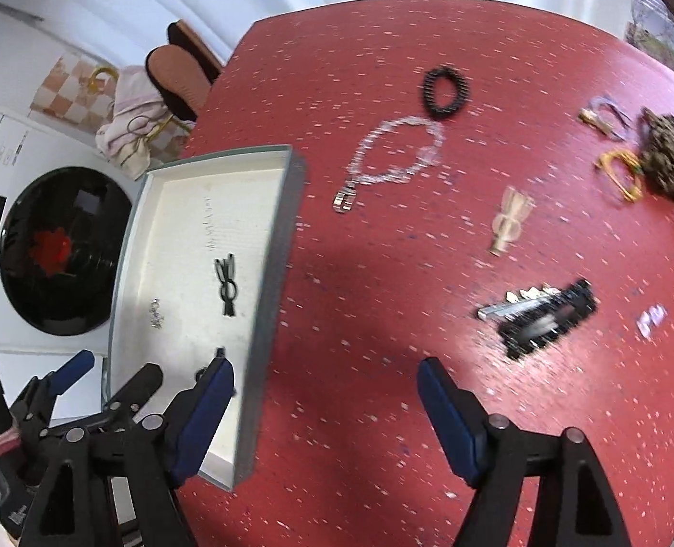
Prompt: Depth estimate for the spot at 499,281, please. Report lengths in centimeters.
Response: ~18 centimeters

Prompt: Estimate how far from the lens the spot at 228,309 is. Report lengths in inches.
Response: ~10 inches

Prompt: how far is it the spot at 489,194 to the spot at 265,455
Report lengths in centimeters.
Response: ~28 centimeters

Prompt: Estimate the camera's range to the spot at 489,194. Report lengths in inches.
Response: ~8 inches

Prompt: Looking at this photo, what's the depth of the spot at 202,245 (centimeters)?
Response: ~27 centimeters

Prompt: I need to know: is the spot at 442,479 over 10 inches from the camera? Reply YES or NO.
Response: NO

